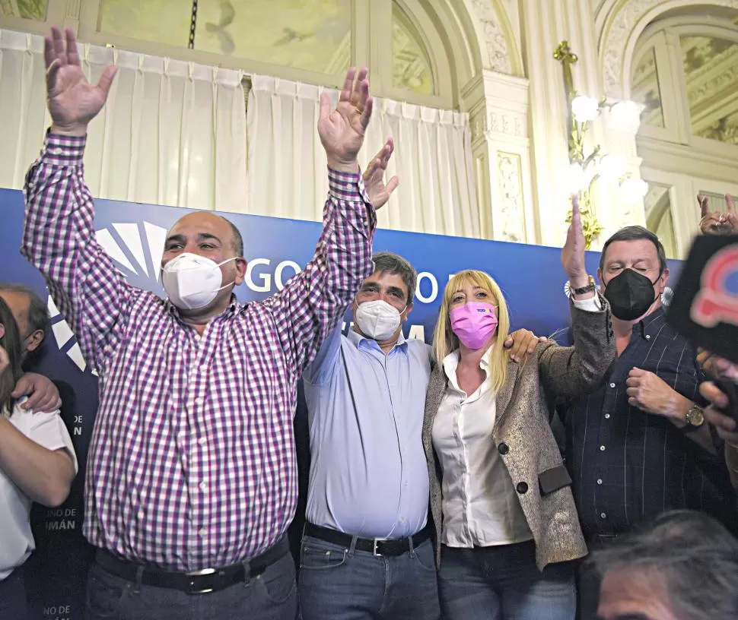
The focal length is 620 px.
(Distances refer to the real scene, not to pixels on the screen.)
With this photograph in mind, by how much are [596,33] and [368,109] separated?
4.64 metres

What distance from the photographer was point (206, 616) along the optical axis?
1315 mm

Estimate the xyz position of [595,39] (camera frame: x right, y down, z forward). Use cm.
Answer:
(192, -230, 522)

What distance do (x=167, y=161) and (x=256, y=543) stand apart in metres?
3.38

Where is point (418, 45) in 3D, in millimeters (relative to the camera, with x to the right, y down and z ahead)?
(431, -2291, 5320)

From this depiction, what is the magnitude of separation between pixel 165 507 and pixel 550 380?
109cm

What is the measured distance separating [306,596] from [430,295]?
121 cm

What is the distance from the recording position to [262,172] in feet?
14.3

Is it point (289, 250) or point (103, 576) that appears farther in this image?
point (289, 250)

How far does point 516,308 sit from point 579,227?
3.20 ft

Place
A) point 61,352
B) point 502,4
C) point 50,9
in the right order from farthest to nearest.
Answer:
point 502,4, point 50,9, point 61,352

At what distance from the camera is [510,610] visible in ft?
5.26

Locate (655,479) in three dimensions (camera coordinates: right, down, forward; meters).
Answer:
(0.74, 0.44, 1.59)

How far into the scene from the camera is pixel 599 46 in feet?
17.2

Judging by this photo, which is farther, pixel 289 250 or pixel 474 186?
pixel 474 186

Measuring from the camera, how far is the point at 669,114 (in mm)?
5836

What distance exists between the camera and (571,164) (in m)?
4.79

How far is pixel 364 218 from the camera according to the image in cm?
152

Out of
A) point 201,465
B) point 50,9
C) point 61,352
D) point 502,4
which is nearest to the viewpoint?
point 201,465

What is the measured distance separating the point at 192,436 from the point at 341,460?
0.49 meters

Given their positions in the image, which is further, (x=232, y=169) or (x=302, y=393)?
(x=232, y=169)

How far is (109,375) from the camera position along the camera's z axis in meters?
1.45

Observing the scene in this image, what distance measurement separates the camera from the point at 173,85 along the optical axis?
4.30 metres
